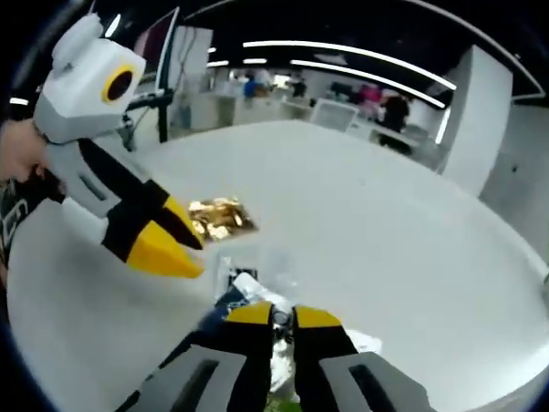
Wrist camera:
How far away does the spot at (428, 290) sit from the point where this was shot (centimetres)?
It's about 14.1 centimetres away.
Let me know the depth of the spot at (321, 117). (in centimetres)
I'd estimate 152.3 centimetres.
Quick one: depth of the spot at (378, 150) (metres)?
I'd estimate 0.673 metres.
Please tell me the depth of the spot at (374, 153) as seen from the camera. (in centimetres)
Looks like 60.3 centimetres.
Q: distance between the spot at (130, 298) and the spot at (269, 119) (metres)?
Just about 2.725 metres.
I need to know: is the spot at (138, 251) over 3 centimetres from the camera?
yes
